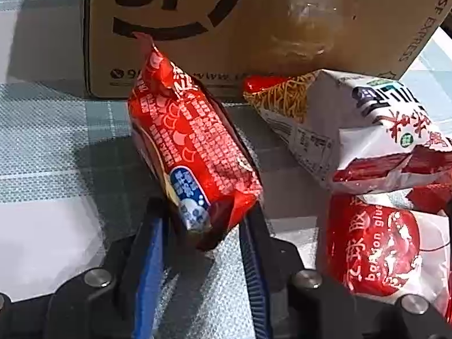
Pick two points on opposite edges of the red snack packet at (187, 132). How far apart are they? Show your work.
Real size ≈ 3.1 cm
Edge pixels: (143, 158), (223, 113)
Apparent size = sqrt((223 - 143)^2 + (158 - 113)^2) = 92 px
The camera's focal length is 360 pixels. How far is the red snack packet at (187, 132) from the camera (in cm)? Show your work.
Depth = focal length * real size / apparent size = 360 * 3.1 / 92 = 12.1 cm
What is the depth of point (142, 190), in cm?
15.2
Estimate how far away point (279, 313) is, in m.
0.070
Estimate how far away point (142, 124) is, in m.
0.117
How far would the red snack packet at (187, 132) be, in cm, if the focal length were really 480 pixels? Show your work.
Depth = focal length * real size / apparent size = 480 * 3.1 / 92 = 16.2 cm
